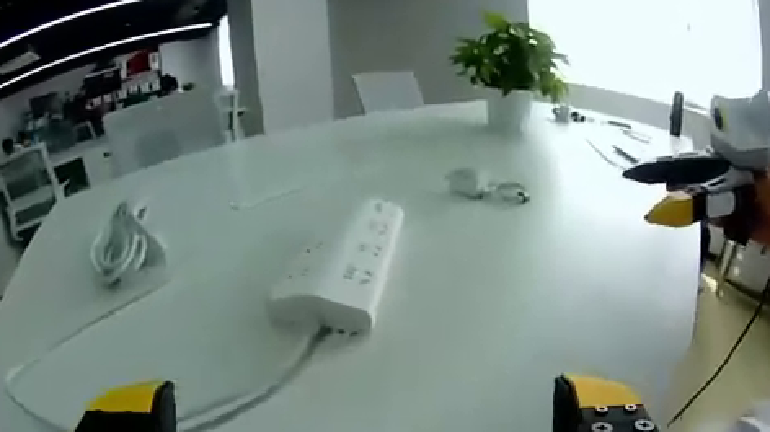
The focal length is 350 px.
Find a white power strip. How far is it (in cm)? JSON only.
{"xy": [331, 286], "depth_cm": 27.3}
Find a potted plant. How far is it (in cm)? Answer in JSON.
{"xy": [513, 61], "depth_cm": 80.1}
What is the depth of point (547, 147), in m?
0.75
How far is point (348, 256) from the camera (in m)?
0.31
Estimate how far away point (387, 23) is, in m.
2.84
